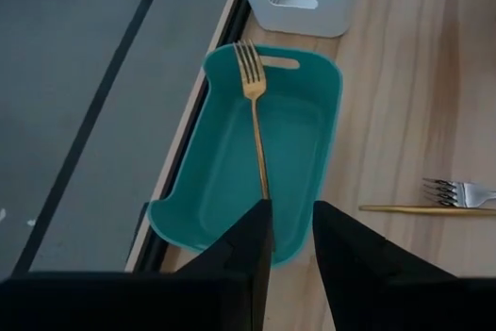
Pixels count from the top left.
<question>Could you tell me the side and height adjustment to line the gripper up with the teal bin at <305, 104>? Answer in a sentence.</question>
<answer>In the plane at right angles to the fingers, the tool must move to align with the teal bin at <305, 104> by 1.2 inches right and 0.0 inches up.</answer>
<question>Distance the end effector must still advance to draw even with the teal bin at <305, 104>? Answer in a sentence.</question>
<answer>Along where the gripper points, the separation between its tips and the teal bin at <305, 104> is 10.1 inches.</answer>
